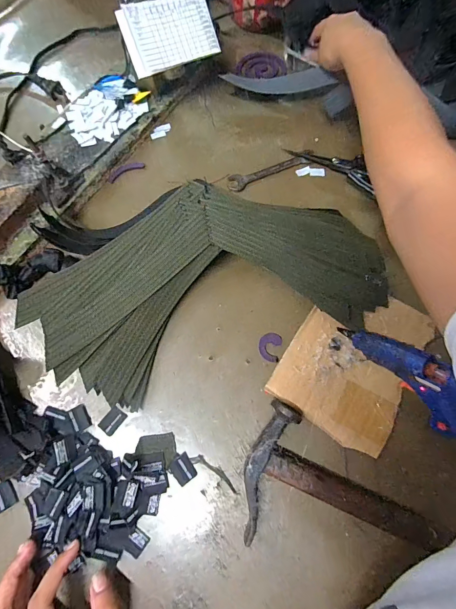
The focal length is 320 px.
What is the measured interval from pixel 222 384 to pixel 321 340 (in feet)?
0.391

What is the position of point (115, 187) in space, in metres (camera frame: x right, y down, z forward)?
(-0.147, -0.153, 0.411)

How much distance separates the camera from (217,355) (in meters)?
0.348

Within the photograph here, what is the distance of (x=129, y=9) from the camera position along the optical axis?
33.4 cm

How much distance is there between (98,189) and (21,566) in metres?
0.392

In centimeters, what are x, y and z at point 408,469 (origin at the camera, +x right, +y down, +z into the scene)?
(18.2, 16.6, 31.9)

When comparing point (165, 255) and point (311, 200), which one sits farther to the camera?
point (311, 200)

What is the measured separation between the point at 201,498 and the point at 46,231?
32.3 centimetres

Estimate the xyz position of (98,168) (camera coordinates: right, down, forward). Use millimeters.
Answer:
(-163, -171, 395)

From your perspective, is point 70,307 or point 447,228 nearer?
point 447,228

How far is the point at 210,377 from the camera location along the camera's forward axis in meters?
0.341

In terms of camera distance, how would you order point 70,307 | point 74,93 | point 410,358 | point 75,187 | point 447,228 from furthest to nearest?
point 74,93, point 75,187, point 70,307, point 410,358, point 447,228

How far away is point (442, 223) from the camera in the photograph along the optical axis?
0.732 feet

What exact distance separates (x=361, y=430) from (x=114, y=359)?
0.857 feet

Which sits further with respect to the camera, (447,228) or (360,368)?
(360,368)

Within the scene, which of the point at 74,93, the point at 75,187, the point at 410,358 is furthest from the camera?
the point at 74,93

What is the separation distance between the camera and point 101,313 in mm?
318

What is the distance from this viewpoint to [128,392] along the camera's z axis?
319 mm

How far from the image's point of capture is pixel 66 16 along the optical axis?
526 millimetres

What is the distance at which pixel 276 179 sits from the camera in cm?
41.8

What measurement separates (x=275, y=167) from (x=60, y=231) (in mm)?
278

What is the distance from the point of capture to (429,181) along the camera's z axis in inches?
9.31

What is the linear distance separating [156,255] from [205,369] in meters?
0.132
